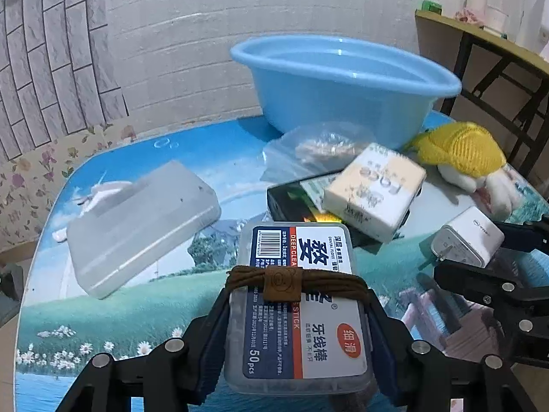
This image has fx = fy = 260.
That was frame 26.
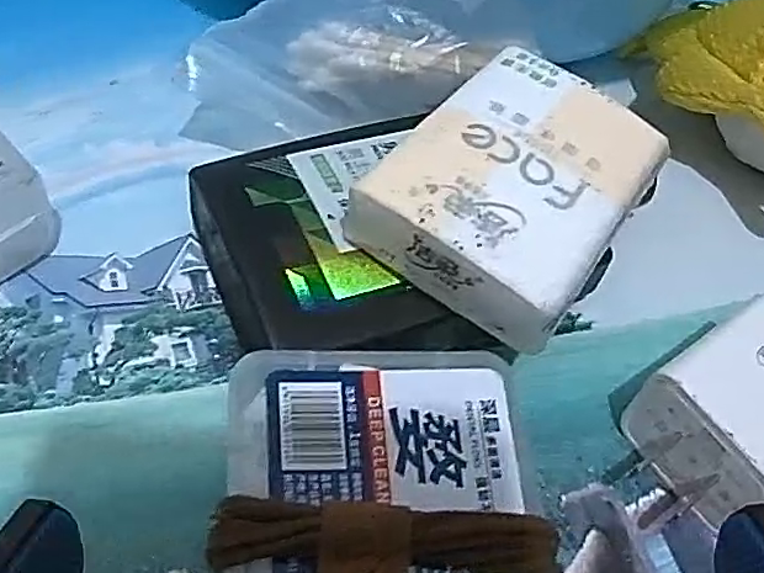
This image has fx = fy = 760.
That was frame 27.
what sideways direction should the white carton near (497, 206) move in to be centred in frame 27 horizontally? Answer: Left
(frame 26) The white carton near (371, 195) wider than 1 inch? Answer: Yes
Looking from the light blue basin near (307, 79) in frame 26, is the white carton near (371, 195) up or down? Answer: Down
